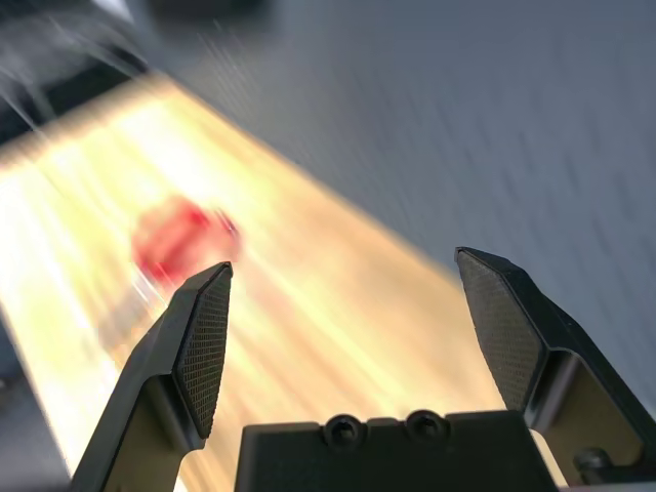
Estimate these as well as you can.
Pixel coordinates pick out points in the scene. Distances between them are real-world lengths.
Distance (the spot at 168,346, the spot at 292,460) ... 1.6 inches.
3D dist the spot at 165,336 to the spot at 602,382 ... 3.4 inches.
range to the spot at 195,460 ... 10.4 inches.
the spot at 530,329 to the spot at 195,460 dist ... 10.0 inches.
